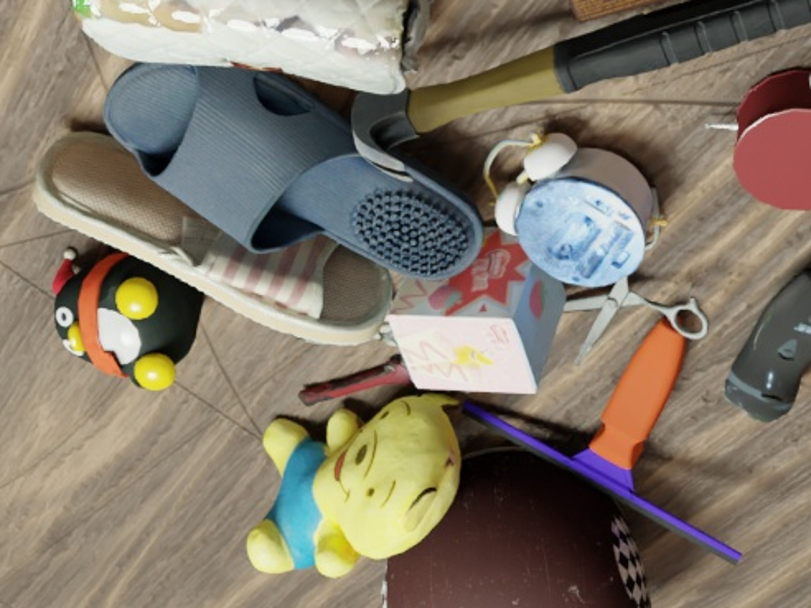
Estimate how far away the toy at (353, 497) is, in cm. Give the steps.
Edge pixels: (265, 452), (461, 452)
Physical size across the line of sight ≈ 15.6 cm
Size in pixels = 461 − 265 = 196 px
Focal length ≈ 1510 px
Depth = focal length × physical size ÷ size in pixels = 1510 × 15.6 ÷ 196 = 120.2 cm
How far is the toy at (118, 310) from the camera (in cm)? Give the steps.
Edge pixels: (52, 279), (195, 340)
Physical size across the line of sight ≈ 11.7 cm
Size in pixels = √((195 − 52)² + (340 − 279)²) = 155 px
Depth = focal length × physical size ÷ size in pixels = 1510 × 11.7 ÷ 155 = 114.0 cm
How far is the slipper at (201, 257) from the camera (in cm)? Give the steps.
Edge pixels: (37, 161), (382, 322)
Physical size across the line of sight ≈ 26.4 cm
Size in pixels = √((382 − 37)² + (322 − 161)²) = 381 px
Depth = focal length × physical size ÷ size in pixels = 1510 × 26.4 ÷ 381 = 104.6 cm
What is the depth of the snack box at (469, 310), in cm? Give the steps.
Edge pixels: (390, 310), (564, 310)
Physical size across the line of sight ≈ 12.3 cm
Size in pixels = 564 − 390 = 174 px
Depth = focal length × physical size ÷ size in pixels = 1510 × 12.3 ÷ 174 = 106.7 cm
